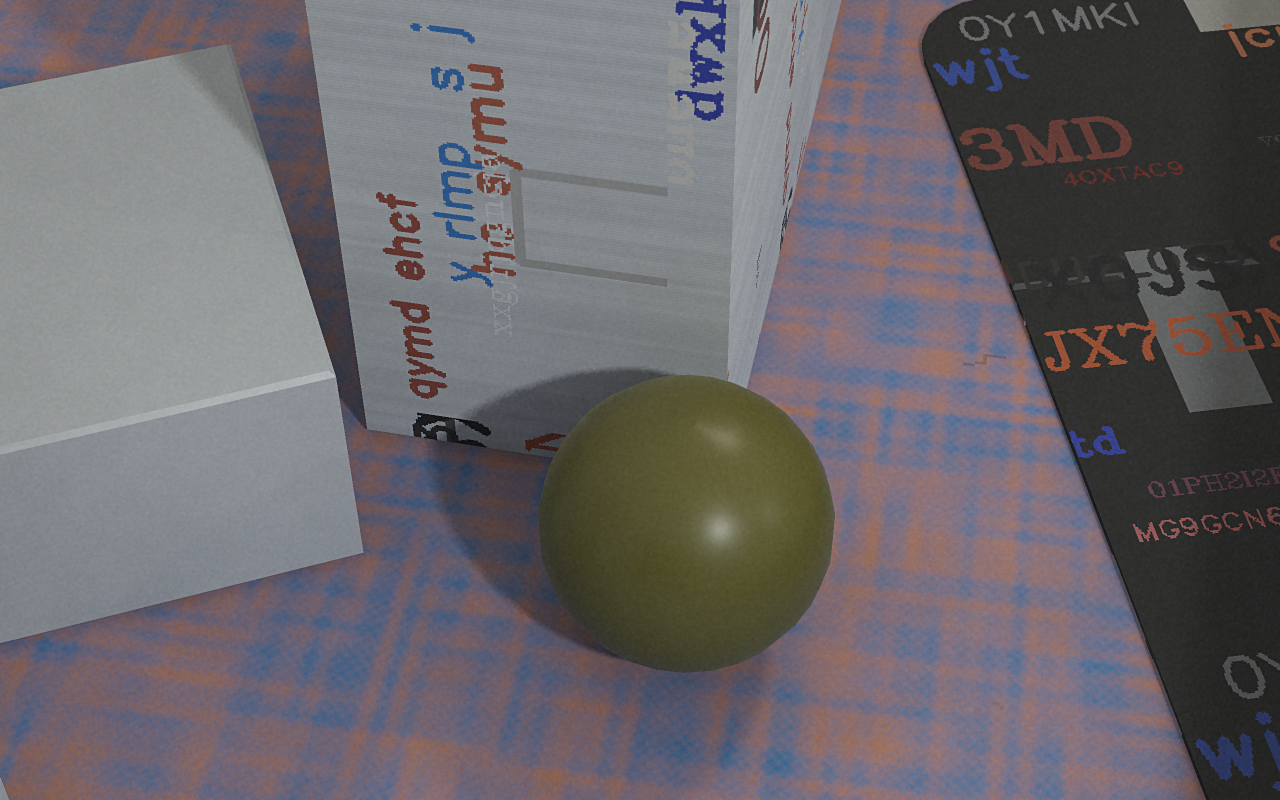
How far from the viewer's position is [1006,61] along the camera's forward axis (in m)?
0.417

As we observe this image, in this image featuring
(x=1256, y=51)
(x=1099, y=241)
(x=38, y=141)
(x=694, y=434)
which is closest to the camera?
(x=694, y=434)

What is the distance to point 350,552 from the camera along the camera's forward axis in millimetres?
334

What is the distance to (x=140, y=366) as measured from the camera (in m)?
0.307

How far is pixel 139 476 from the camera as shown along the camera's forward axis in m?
0.308

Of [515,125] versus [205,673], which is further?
[205,673]

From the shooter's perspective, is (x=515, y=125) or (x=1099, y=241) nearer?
(x=515, y=125)

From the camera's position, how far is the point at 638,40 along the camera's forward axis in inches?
11.16

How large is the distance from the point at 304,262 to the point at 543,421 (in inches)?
2.57

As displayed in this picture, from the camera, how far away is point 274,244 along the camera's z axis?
32.4cm

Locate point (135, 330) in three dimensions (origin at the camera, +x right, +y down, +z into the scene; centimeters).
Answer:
(-7.3, -1.0, 31.2)

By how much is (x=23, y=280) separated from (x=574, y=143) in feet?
0.284

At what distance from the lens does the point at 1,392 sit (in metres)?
0.303

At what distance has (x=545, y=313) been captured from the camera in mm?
324

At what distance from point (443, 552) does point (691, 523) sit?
6.0 centimetres

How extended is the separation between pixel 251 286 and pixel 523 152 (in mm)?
48

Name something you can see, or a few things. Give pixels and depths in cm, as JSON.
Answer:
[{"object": "ball", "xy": [686, 523], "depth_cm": 29.0}]

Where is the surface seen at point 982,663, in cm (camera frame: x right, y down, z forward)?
(5.1, 3.9, 32.0)
